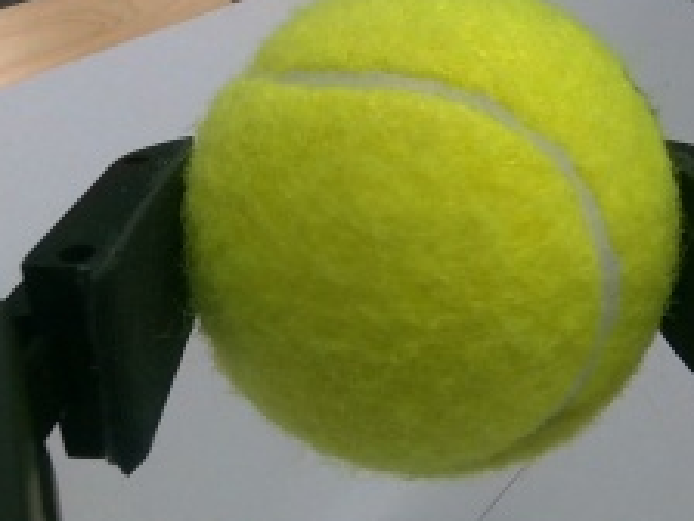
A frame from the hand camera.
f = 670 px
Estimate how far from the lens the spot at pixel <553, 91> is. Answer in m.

0.079 meters from the camera.

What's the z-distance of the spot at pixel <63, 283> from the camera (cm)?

It's about 7.6 centimeters away.

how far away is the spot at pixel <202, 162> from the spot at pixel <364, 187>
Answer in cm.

Roughly 2.7 centimeters.

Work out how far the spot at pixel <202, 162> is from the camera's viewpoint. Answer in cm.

I'd estimate 9.3 centimeters.

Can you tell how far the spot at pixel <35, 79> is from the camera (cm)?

Depth: 35.1 centimeters.

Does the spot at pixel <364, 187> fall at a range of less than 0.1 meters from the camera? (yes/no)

Yes

